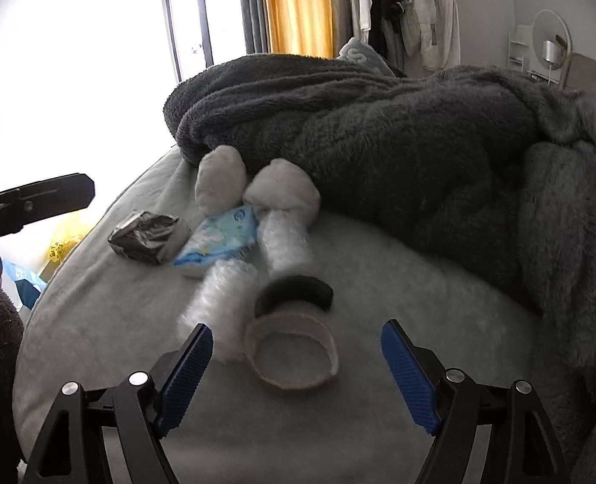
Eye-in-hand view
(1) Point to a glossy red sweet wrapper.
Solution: I can't find the glossy red sweet wrapper in this picture.
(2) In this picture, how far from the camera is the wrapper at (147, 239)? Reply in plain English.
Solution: The wrapper at (147, 239) sits 20.6 cm from the camera.
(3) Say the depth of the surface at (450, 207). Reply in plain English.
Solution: By my estimate, the surface at (450, 207) is 18.0 cm from the camera.
